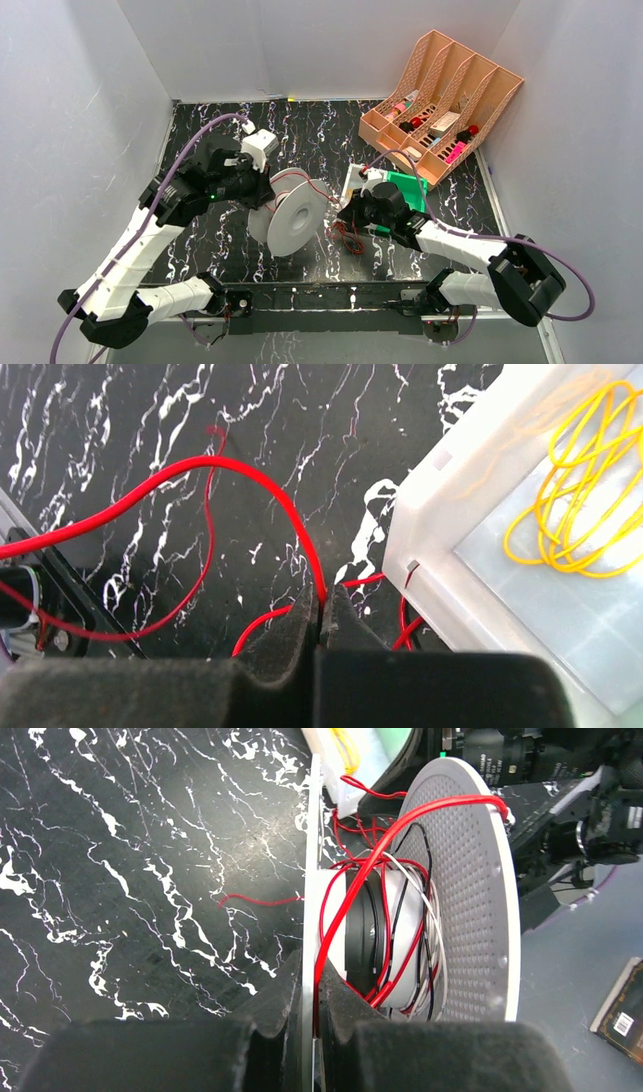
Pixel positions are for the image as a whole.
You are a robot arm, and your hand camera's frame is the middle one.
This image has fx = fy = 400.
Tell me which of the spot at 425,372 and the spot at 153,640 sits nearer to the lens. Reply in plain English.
Of the spot at 425,372 and the spot at 153,640, the one in front from the camera's view is the spot at 425,372.
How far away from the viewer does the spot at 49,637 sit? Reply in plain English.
Looking through the camera, the spot at 49,637 is about 0.421 m away.
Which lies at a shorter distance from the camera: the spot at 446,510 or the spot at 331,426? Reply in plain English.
Between the spot at 446,510 and the spot at 331,426, the one that comes first in depth is the spot at 446,510.
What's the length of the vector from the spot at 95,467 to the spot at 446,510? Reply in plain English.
The spot at 95,467 and the spot at 446,510 sit about 0.368 m from each other.
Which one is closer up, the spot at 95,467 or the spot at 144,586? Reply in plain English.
Of the spot at 95,467 and the spot at 144,586, nearest the camera position is the spot at 144,586.
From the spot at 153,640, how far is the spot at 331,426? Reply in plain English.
A straight line from the spot at 153,640 to the spot at 331,426 would be 0.224 m long.
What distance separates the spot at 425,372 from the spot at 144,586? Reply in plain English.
Going straight from the spot at 425,372 to the spot at 144,586 covers 0.273 m.
